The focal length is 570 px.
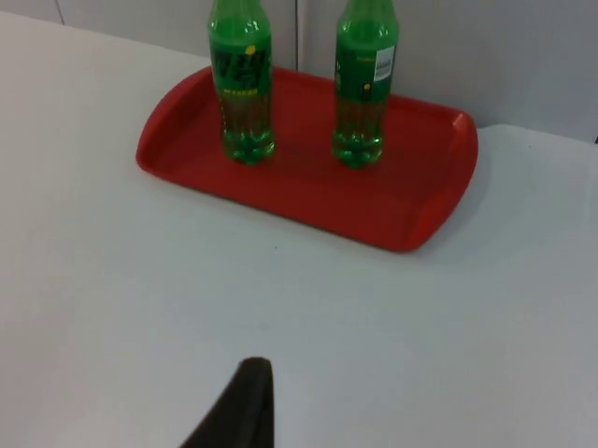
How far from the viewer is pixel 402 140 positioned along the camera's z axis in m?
0.705

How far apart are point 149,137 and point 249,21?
0.199 m

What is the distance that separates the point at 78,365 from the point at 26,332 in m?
0.066

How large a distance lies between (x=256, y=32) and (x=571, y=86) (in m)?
0.367

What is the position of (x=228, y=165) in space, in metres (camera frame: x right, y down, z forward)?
(-0.082, -0.088, 0.671)

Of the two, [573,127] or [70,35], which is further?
[70,35]

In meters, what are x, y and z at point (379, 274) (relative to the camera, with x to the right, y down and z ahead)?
(0.082, 0.035, 0.567)

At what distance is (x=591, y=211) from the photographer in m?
0.625

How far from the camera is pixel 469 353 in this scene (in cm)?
50.7

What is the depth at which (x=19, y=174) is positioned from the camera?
2.196 feet

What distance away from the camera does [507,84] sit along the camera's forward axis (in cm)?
68.5

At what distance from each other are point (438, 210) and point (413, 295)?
11.1cm

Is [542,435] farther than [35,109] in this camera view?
No

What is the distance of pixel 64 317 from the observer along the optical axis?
53.5cm

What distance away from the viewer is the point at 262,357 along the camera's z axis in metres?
0.505

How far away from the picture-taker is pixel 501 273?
569 millimetres

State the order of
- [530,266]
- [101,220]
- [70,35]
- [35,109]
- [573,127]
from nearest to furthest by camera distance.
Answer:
1. [530,266]
2. [101,220]
3. [573,127]
4. [35,109]
5. [70,35]

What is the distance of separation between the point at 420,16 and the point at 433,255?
28.9 cm

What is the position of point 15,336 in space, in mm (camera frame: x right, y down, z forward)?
(-256, 88, 522)

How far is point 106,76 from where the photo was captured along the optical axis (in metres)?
0.805

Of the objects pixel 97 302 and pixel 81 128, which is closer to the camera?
pixel 97 302

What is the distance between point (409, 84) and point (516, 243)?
26.2cm

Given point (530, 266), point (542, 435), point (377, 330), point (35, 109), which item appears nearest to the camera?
point (542, 435)
